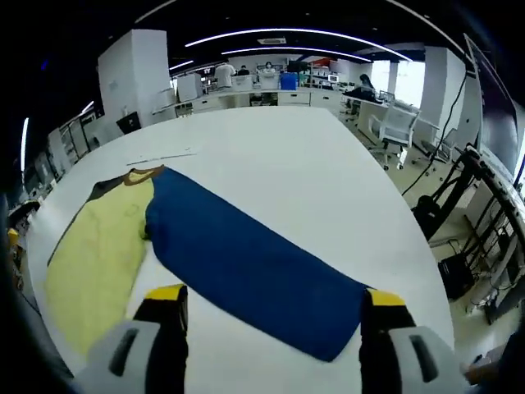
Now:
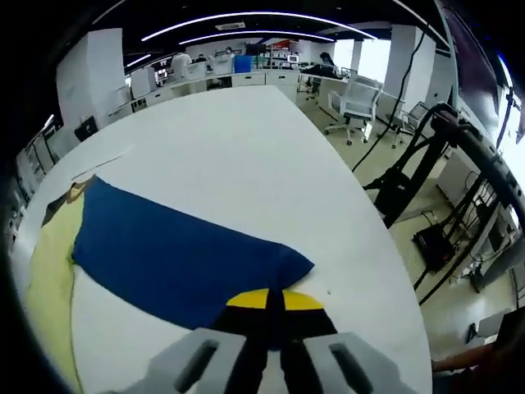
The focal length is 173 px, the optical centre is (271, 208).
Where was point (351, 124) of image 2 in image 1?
[388, 149]
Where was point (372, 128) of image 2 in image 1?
[408, 154]
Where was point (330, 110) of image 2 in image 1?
[369, 133]
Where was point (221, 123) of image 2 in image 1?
[292, 142]
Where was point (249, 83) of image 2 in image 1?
[295, 101]
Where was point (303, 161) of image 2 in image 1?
[369, 185]
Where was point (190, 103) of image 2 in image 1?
[252, 117]
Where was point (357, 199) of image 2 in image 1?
[406, 218]
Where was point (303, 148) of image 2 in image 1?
[367, 175]
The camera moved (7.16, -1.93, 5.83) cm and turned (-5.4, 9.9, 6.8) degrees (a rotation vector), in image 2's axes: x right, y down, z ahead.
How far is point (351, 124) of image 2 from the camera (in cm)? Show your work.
In image 1: (388, 149)
Lens distortion: too large to triangulate
Estimated depth ≈ 214.1 cm
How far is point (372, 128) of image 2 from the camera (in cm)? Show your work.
In image 1: (408, 154)
Lens distortion: too large to triangulate
Estimated depth ≈ 233.5 cm
